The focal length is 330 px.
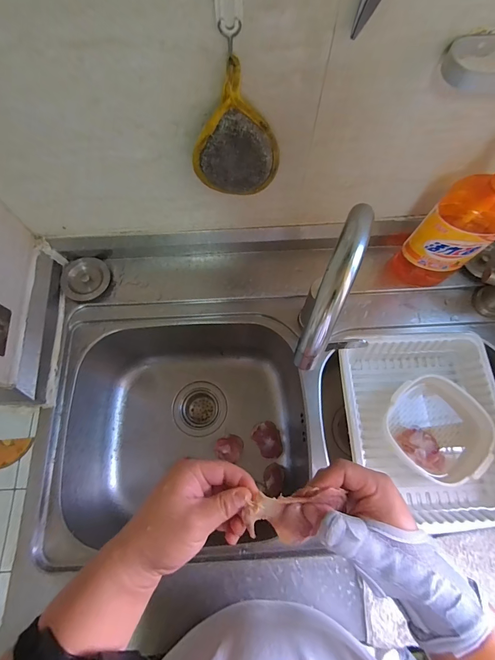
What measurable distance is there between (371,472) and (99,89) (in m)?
0.460

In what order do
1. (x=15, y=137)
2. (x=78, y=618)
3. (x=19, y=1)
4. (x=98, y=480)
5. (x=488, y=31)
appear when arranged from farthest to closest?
(x=98, y=480), (x=15, y=137), (x=488, y=31), (x=19, y=1), (x=78, y=618)

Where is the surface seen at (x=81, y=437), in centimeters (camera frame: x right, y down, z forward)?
(-28.1, 18.2, 55.6)

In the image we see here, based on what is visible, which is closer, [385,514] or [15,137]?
[385,514]

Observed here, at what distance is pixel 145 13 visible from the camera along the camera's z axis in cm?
28.8

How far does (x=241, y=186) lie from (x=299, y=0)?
0.616 ft

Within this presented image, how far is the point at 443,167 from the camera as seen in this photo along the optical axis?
18.78 inches

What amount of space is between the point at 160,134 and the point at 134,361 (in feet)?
1.487

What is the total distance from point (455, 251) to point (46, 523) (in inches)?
28.06

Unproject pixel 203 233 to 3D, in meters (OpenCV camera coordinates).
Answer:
(-0.076, -0.168, 0.571)

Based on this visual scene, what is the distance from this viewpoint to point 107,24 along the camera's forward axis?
0.966 ft

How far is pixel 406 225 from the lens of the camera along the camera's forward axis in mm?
585

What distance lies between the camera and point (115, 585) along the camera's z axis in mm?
260

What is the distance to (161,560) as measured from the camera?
0.260 meters

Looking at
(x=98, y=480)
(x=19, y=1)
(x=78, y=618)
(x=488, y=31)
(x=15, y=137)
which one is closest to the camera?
(x=78, y=618)

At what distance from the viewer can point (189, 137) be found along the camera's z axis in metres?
0.406

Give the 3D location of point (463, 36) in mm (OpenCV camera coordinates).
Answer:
(208, -283, 316)

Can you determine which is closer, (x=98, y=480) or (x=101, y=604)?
(x=101, y=604)

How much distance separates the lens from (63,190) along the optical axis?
0.468 metres

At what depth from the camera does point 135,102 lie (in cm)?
35.7

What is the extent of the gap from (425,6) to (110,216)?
1.481ft

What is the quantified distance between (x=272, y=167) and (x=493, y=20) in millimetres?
242
